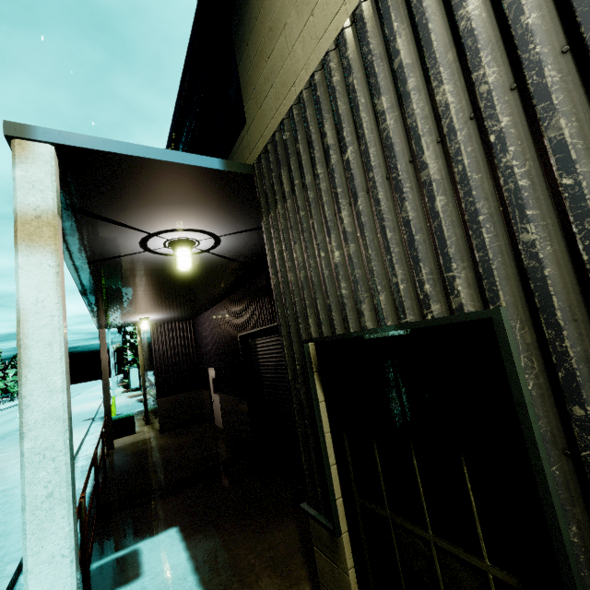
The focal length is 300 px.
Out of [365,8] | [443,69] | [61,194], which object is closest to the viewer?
[443,69]

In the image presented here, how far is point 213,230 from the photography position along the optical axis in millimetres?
4480

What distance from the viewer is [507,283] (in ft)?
4.04

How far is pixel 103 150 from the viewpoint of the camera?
98.5 inches

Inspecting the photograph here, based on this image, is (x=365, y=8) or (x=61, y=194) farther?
(x=61, y=194)

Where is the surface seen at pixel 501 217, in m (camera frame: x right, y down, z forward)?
(0.87, -0.33, 1.23)

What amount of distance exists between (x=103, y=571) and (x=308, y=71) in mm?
7248

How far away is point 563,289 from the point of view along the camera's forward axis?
1.08 metres

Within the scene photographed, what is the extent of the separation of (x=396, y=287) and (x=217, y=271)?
5.62 metres

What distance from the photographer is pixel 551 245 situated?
3.61 feet

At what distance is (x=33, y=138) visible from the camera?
7.42 feet

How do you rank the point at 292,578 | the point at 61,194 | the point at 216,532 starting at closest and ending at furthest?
1. the point at 61,194
2. the point at 292,578
3. the point at 216,532

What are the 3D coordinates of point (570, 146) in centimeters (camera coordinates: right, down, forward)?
(97, -52, 104)

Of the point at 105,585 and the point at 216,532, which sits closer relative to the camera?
the point at 105,585

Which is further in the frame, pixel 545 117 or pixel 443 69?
pixel 443 69

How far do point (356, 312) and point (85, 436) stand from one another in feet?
69.1

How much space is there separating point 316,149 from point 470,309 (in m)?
1.61

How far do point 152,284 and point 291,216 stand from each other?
5455 mm

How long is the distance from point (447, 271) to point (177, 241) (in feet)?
13.8

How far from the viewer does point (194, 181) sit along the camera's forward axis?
316cm

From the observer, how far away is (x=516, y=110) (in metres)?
1.17

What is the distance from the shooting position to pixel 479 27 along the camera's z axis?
1257 millimetres

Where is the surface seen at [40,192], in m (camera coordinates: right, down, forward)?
(-1.93, -0.78, 2.24)
